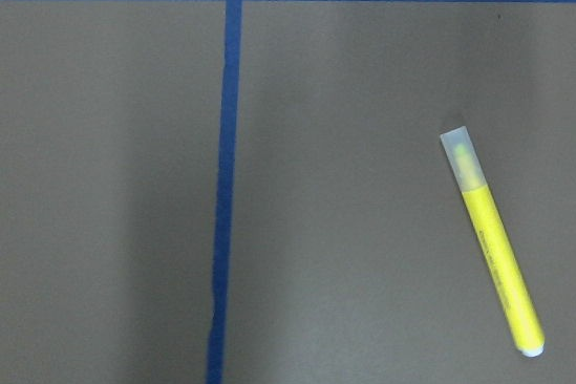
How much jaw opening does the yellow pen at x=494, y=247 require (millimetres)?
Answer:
16 mm
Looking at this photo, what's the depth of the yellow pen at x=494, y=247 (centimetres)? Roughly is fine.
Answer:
28 cm
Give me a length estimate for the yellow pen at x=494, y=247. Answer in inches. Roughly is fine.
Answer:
5 in
